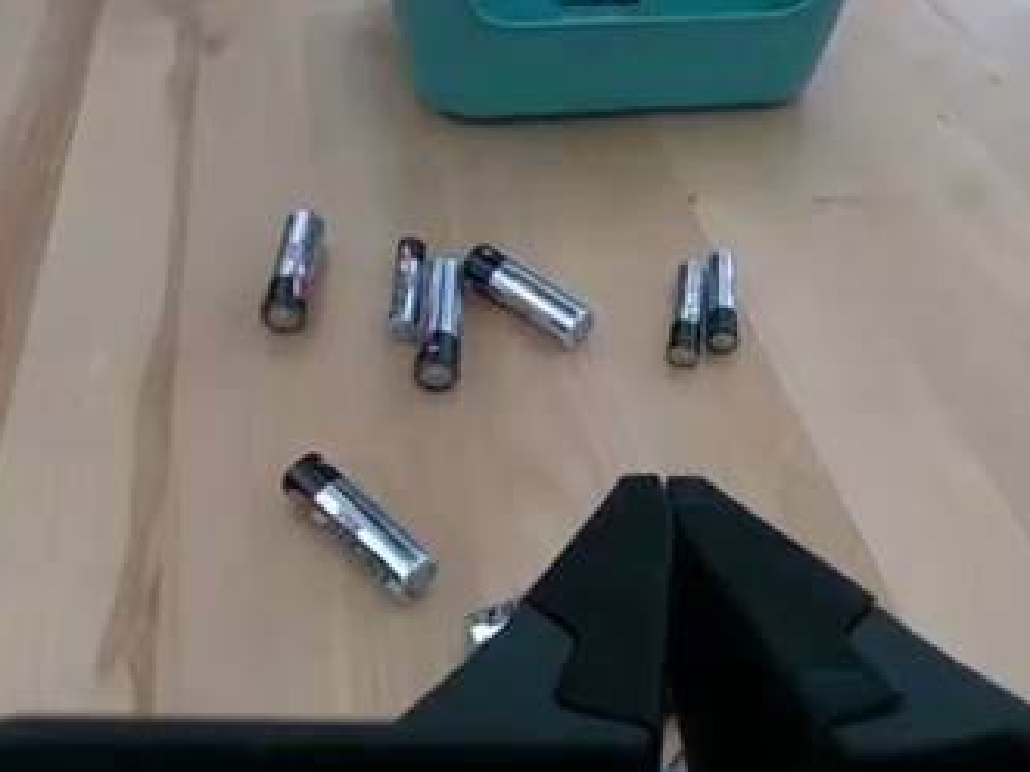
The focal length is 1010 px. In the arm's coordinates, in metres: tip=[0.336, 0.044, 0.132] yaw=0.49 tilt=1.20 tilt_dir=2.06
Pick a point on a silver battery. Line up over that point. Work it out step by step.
Silver battery: pixel (409, 275)
Spot straight below the gripper: below the image
Offset right in the image ≈ -0.066 m
Offset up in the image ≈ 0.196 m
Image right, in the arm's axes = (cos(yaw), sin(yaw)) = (cos(0.49), sin(0.49)) = (0.882, 0.471)
Image up, in the arm's axes = (-sin(yaw), cos(yaw)) = (-0.471, 0.882)
Move = offset right × image right + offset up × image up = -0.066 × (0.882, 0.471) + 0.196 × (-0.471, 0.882) = (-0.151, 0.142) m
Target = tip + move = (0.336, 0.044) + (-0.151, 0.142) = (0.185, 0.186) m
Distance to move = √((-0.151)² + 0.142²) = 0.207 m
Lined up to begin with (within 0.02 m)? 0.207 ≥ 0.02, so no
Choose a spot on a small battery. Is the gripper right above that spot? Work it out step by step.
Small battery: pixel (353, 518)
Spot straight below the gripper: below the image
Offset right in the image ≈ -0.069 m
Offset up in the image ≈ 0.096 m
Image right, in the arm's axes = (cos(yaw), sin(yaw)) = (cos(0.49), sin(0.49)) = (0.882, 0.471)
Image up, in the arm's axes = (-sin(yaw), cos(yaw)) = (-0.471, 0.882)
Move = offset right × image right + offset up × image up = -0.069 × (0.882, 0.471) + 0.096 × (-0.471, 0.882) = (-0.106, 0.052) m
Target = tip + move = (0.336, 0.044) + (-0.106, 0.052) = (0.230, 0.096) m
Distance to move = √((-0.106)² + 0.052²) = 0.118 m
Lined up (within 0.02 m)? 0.118 ≥ 0.02, so no
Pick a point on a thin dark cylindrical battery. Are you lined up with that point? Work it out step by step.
Thin dark cylindrical battery: pixel (297, 259)
Spot straight below the gripper: below the image
Offset right in the image ≈ -0.104 m
Offset up in the image ≈ 0.200 m
Image right, in the arm's axes = (cos(yaw), sin(yaw)) = (cos(0.49), sin(0.49)) = (0.882, 0.471)
Image up, in the arm's axes = (-sin(yaw), cos(yaw)) = (-0.471, 0.882)
Move = offset right × image right + offset up × image up = -0.104 × (0.882, 0.471) + 0.200 × (-0.471, 0.882) = (-0.186, 0.127) m
Target = tip + move = (0.336, 0.044) + (-0.186, 0.127) = (0.150, 0.171) m
Distance to move = √((-0.186)² + 0.127²) = 0.225 m
Lined up (within 0.02 m)? 0.225 ≥ 0.02, so no
